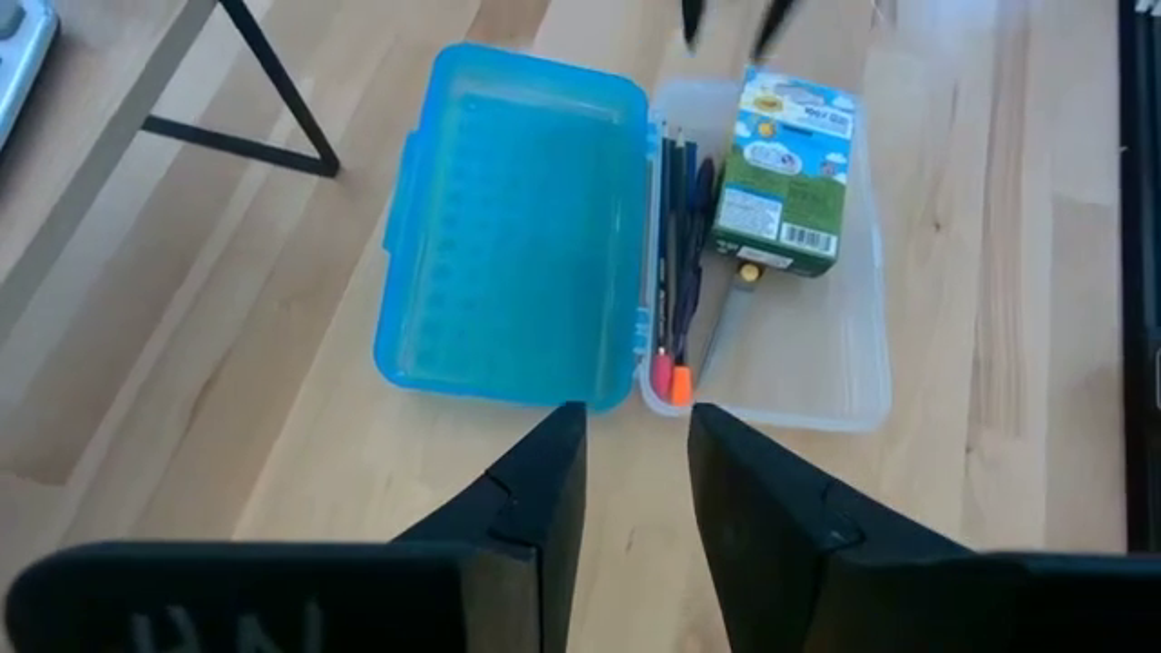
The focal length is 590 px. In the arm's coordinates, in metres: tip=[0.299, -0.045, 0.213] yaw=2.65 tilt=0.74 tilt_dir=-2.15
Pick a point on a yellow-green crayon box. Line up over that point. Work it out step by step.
Yellow-green crayon box: pixel (782, 173)
Going straight down, the gripper lands at: (575, 524)
Offset right in the image ≈ 0.118 m
Offset up in the image ≈ 0.193 m
Image right, in the arm's axes = (cos(yaw), sin(yaw)) = (cos(2.65), sin(2.65)) = (-0.882, 0.472)
Image up, in the arm's axes = (-sin(yaw), cos(yaw)) = (-0.472, -0.882)
Move = offset right * image right + offset up * image up = 0.118 * (-0.882, 0.472) + 0.193 * (-0.472, -0.882) = (-0.195, -0.115) m
Goal = tip + move = (0.299, -0.045) + (-0.195, -0.115) = (0.104, -0.160) m
Length of the move = sqrt((-0.195)^2 + (-0.115)^2) = 0.226 m
Lined up already (within 0.02 m)? 0.226 >= 0.02, so no
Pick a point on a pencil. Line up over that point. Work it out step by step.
Pencil: pixel (679, 251)
Going straight down, the gripper lands at: (575, 524)
Offset right in the image ≈ 0.061 m
Offset up in the image ≈ 0.157 m
Image right, in the arm's axes = (cos(yaw), sin(yaw)) = (cos(2.65), sin(2.65)) = (-0.882, 0.472)
Image up, in the arm's axes = (-sin(yaw), cos(yaw)) = (-0.472, -0.882)
Move = offset right * image right + offset up * image up = 0.061 * (-0.882, 0.472) + 0.157 * (-0.472, -0.882) = (-0.128, -0.110) m
Goal = tip + move = (0.299, -0.045) + (-0.128, -0.110) = (0.171, -0.155) m
Length of the move = sqrt((-0.128)^2 + (-0.110)^2) = 0.169 m
Lined up already (within 0.02 m)? 0.169 >= 0.02, so no
